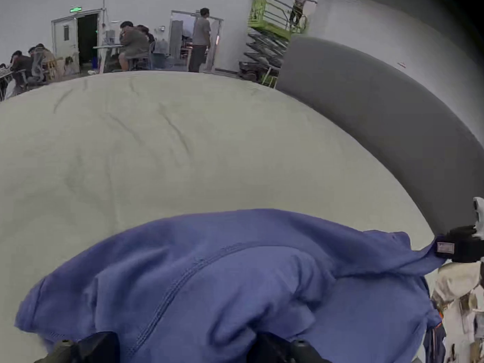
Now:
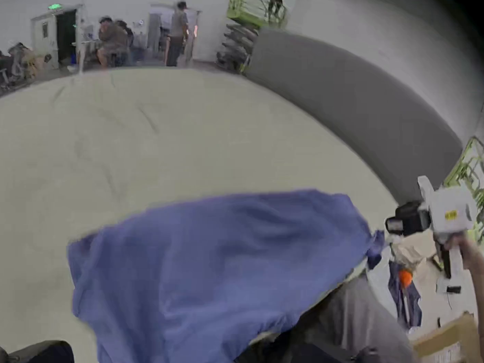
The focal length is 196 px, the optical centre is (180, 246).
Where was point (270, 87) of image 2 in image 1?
[296, 98]
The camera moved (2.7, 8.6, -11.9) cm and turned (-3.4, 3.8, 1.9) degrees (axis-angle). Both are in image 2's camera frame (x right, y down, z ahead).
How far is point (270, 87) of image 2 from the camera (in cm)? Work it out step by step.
Same point in image 1: (296, 98)
Lens distortion: too large to triangulate
Estimated depth ≈ 100.0 cm
